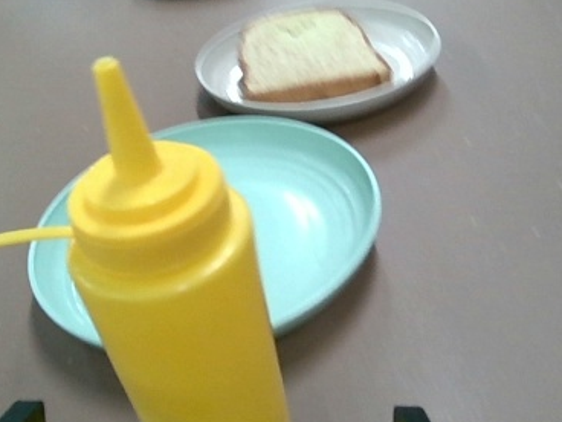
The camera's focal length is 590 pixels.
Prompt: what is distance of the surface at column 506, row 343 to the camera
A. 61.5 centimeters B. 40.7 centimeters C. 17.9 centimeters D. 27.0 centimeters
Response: D

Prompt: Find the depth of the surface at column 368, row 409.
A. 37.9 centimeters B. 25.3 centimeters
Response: B

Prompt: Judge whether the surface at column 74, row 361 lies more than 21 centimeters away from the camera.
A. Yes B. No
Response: A

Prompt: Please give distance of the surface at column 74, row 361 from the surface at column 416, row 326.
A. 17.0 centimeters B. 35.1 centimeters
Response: A

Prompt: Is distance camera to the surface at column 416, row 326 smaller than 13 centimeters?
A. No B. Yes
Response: A

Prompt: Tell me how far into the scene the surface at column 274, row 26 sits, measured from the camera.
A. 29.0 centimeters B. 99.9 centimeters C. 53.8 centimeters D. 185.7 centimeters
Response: C

